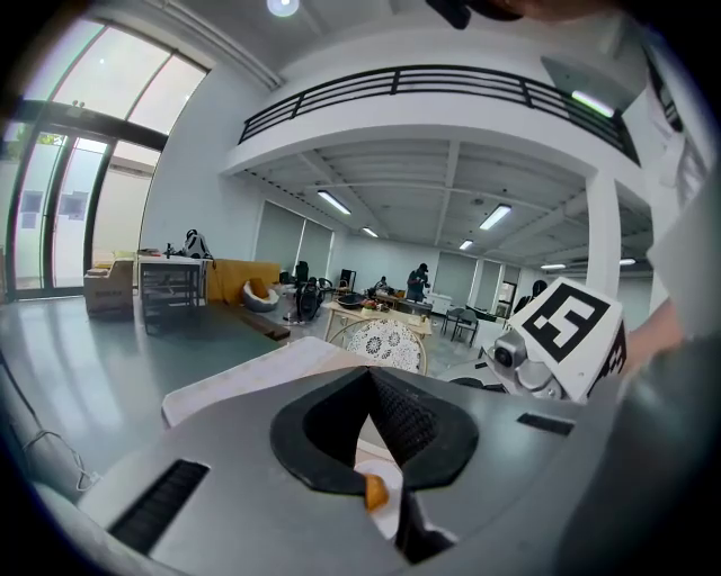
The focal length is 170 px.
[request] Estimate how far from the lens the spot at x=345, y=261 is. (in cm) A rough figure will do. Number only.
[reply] 565
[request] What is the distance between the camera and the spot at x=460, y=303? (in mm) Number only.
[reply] 5029
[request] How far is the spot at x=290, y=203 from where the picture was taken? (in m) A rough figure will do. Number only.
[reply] 4.03
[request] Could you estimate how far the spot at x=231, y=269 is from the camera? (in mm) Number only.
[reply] 2886
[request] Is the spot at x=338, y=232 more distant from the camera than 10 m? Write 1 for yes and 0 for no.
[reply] 0
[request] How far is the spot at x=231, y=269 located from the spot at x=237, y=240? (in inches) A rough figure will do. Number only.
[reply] 26
